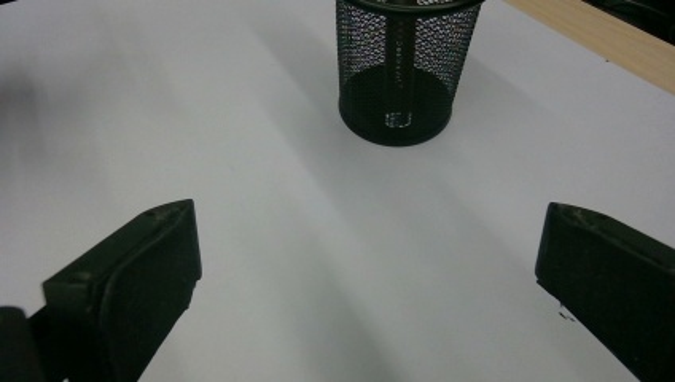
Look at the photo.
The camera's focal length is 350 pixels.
Input: Measure how far the surface at column 476, row 31 and the surface at column 191, row 115 are from each other. Give it in inches.
Output: 10.1 inches
Input: Of the surface at column 476, row 31 and the surface at column 191, row 115, which sits deeper in the scene?
Output: the surface at column 476, row 31
Input: So how far away from us is the surface at column 456, row 255 in this picture? Give it in inches.
Output: 7.6 inches
Input: whether the surface at column 499, row 365 is farther from the viewer than the surface at column 586, row 124
(Y/N)
Output: N
Input: Less than 4.1 inches from the camera: is that where the surface at column 629, row 158 is? (Y/N)
Output: N
Input: How far away from the viewer does the surface at column 449, row 210 sit? Give it in inches.
Output: 8.2 inches
Input: Measure the straight-line distance from the surface at column 456, row 255 to the surface at column 449, row 210. Give it in inches.
Output: 1.1 inches
